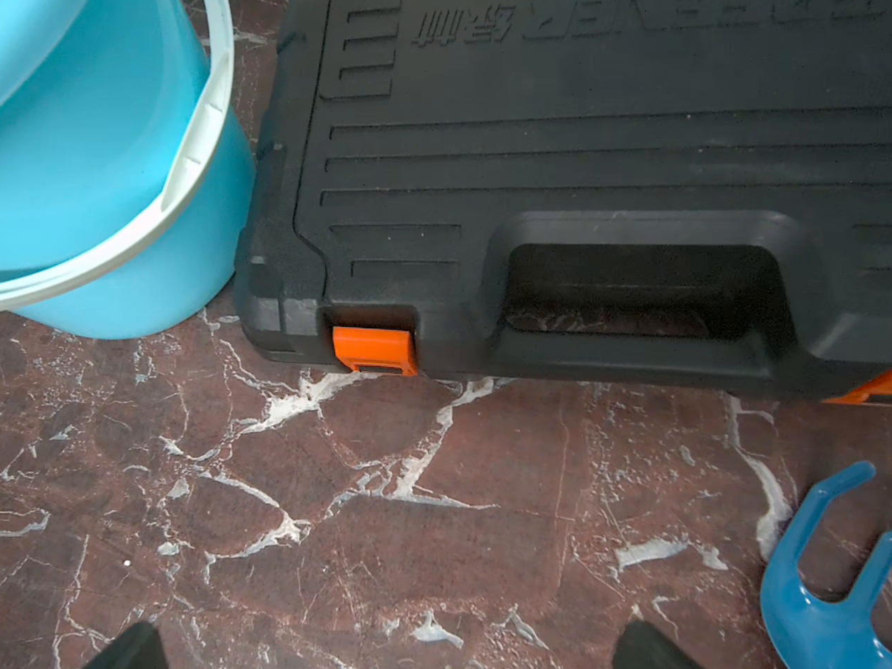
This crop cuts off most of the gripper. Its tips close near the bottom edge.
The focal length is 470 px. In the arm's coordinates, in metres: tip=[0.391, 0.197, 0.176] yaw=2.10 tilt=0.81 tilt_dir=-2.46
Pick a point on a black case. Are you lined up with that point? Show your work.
Black case: at (737, 160)
Where the gripper would land if lowered straight down: (437, 588)
Error right in the picture ≈ 0.133 m
Error up in the picture ≈ 0.161 m
Picture right, in the arm's axes = (cos(yaw), sin(yaw)) = (cos(2.10), sin(2.10)) = (-0.505, 0.863)
Picture up, in the arm's axes = (-sin(yaw), cos(yaw)) = (-0.863, -0.505)
Move = error right × picture right + error up × picture up = 0.133 × (-0.505, 0.863) + 0.161 × (-0.863, -0.505) = (-0.206, 0.033) m
New position = tip + move = (0.391, 0.197) + (-0.206, 0.033) = (0.185, 0.230) m
Length of the move = √((-0.206)² + 0.033²) = 0.209 m
Lined up (within 0.02 m)? 0.209 ≥ 0.02, so no
